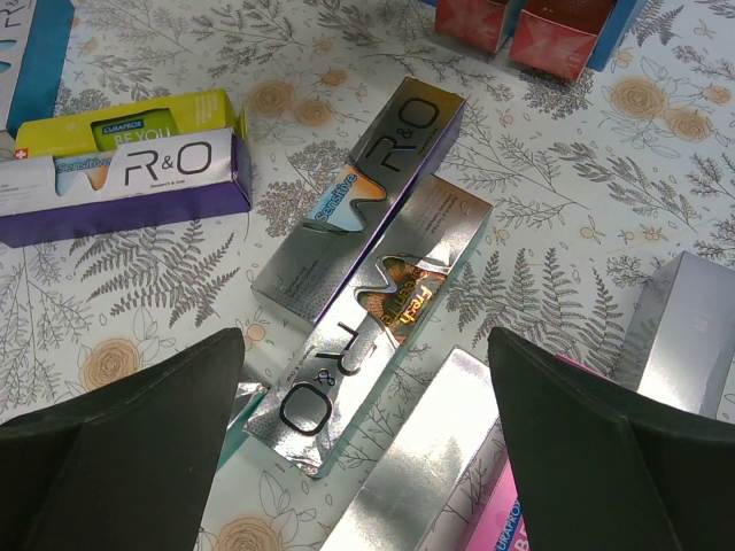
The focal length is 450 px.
Of the surface at (225, 71) and the surface at (77, 442), the one farther from the camera is the surface at (225, 71).
The camera depth at the surface at (100, 419) is 7.4 centimeters.
The surface at (532, 355) lies at roughly 11.4 centimeters from the camera.
The distance between the lens and the surface at (316, 403) is 23.5 centimeters.
